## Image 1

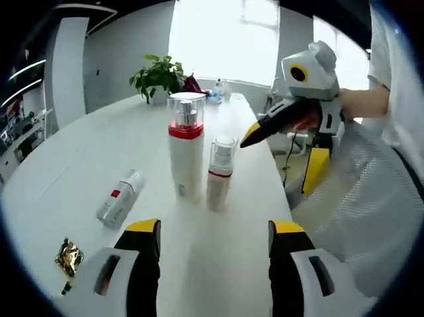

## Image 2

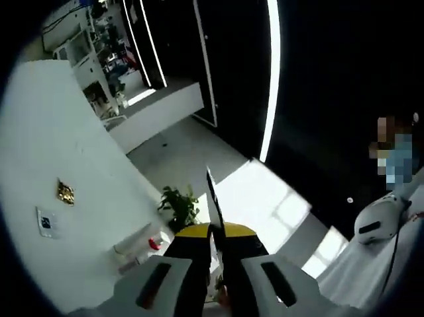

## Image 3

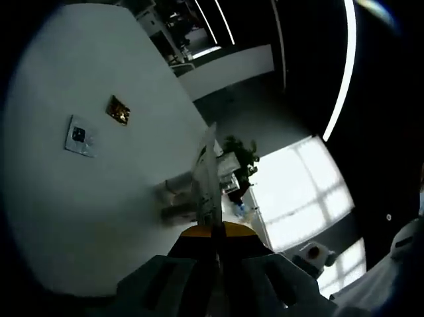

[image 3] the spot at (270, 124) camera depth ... 2786 millimetres
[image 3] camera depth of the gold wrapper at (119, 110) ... 246 millimetres
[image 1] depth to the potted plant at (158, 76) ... 665 millimetres
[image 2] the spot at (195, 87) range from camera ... 2910 millimetres
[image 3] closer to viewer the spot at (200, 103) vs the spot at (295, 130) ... The spot at (295, 130)
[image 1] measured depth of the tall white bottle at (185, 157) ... 171 millimetres
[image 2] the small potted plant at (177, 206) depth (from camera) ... 1008 millimetres
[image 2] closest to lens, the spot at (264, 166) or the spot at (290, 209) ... The spot at (290, 209)
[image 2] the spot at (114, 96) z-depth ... 2138 millimetres
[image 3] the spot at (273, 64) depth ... 2506 millimetres
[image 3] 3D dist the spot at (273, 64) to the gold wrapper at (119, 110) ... 3436 millimetres
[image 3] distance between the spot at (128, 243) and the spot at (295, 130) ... 3101 millimetres
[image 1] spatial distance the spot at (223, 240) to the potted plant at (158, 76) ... 844 millimetres
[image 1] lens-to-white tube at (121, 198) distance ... 179 millimetres
